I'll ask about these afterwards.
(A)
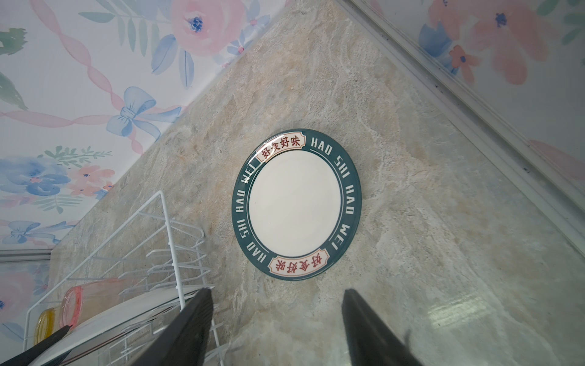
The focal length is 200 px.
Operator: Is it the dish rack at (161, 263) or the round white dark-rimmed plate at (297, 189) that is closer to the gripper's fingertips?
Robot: the round white dark-rimmed plate
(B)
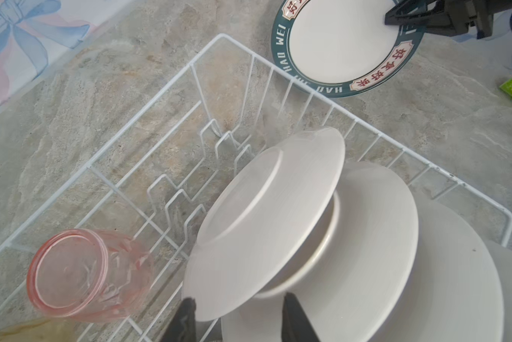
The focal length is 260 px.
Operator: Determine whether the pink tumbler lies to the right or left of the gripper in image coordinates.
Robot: left
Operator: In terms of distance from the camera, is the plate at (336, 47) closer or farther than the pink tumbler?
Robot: farther
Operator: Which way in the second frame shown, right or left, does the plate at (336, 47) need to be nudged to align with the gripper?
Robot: left
